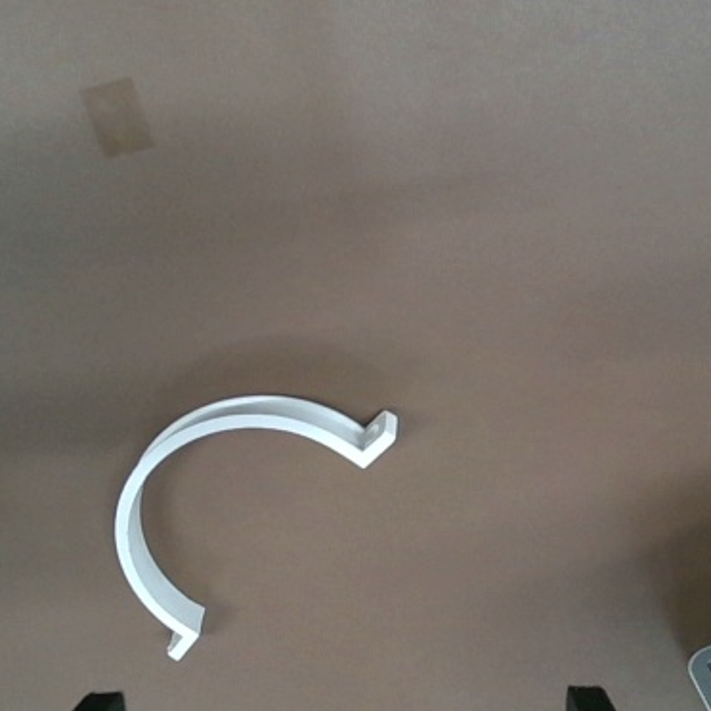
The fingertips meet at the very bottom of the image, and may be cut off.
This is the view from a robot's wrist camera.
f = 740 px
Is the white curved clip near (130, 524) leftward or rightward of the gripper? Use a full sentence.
Relative to the gripper, the white curved clip near (130, 524) is on the left.

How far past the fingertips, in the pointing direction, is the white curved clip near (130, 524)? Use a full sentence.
The forward distance from the fingertips along the gripper's axis to the white curved clip near (130, 524) is 24.0 cm.

